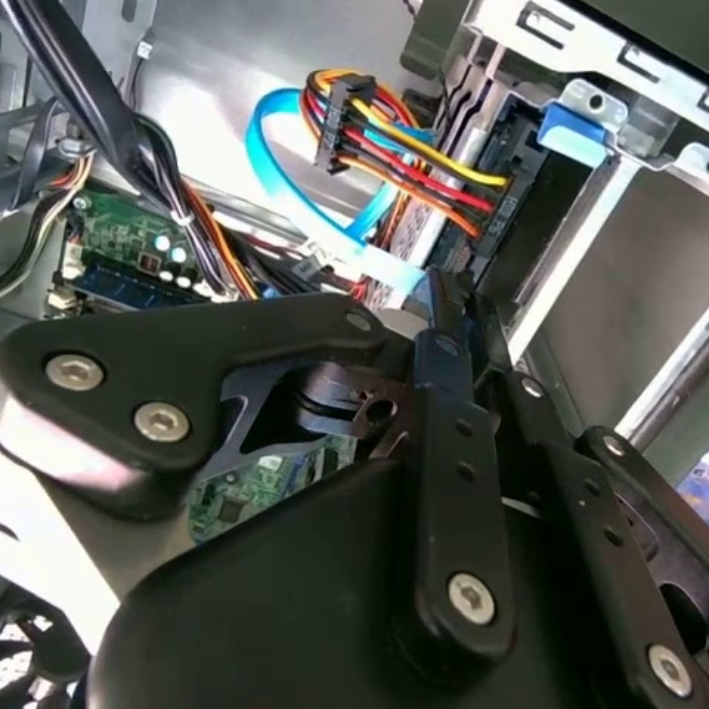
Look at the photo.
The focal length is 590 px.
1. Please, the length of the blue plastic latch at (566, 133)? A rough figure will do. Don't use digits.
Seventeen millimetres.
